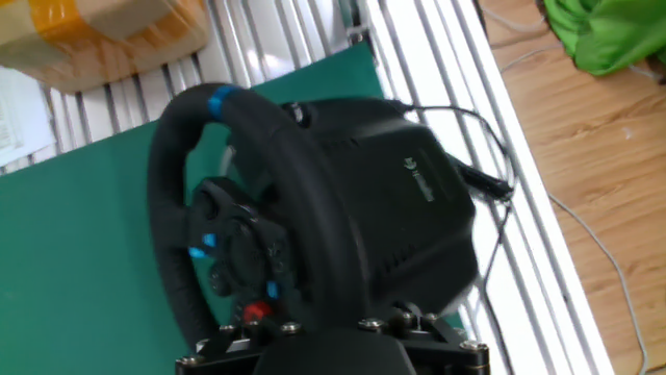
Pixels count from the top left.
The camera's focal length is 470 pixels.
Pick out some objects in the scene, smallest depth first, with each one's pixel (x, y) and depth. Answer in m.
black racing steering wheel: [333, 255], 0.257 m
cardboard box: [69, 46], 0.490 m
green mat: [81, 291], 0.558 m
white paper sheet: [25, 129], 0.597 m
green plastic bag: [600, 36], 1.284 m
white cable: [515, 26], 1.407 m

